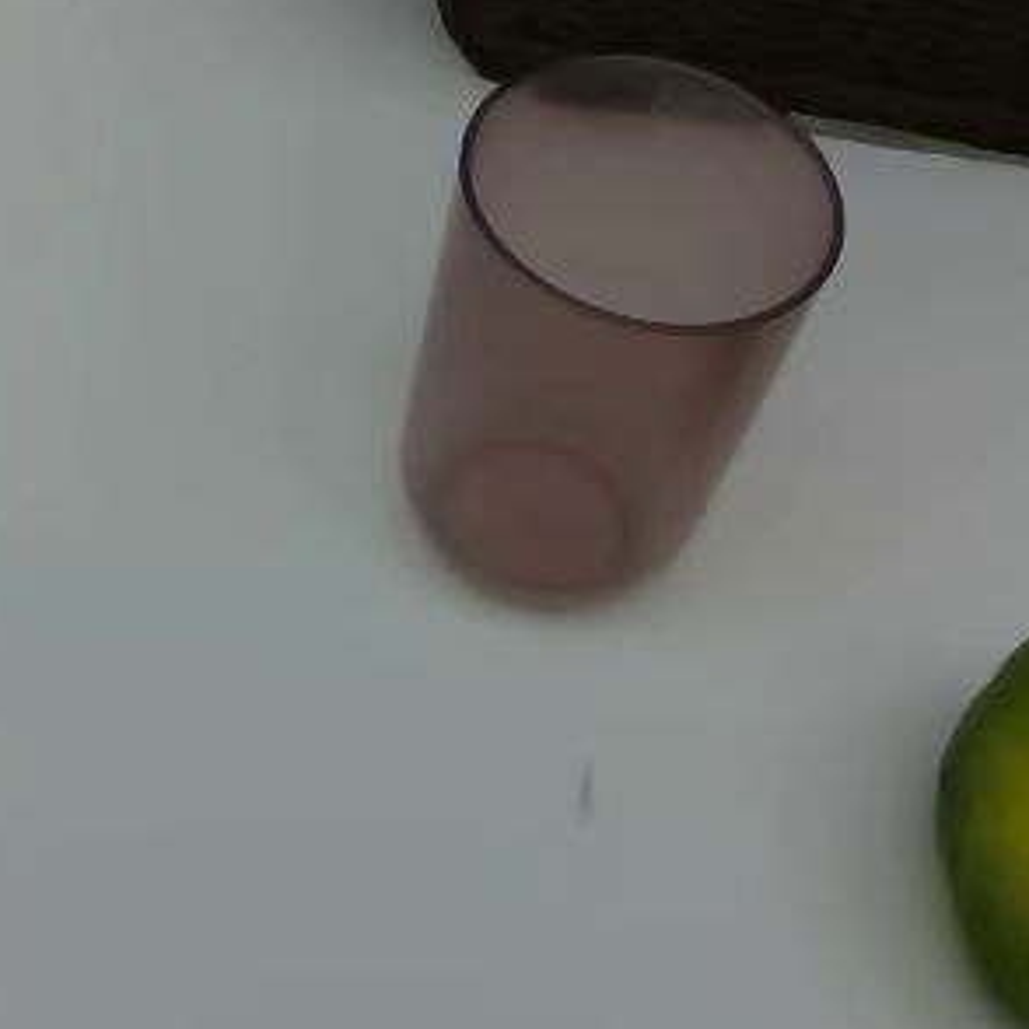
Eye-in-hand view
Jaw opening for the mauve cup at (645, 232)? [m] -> 0.061 m.
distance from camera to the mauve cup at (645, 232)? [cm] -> 40.5 cm.
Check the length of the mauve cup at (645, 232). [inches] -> 4.1 in.
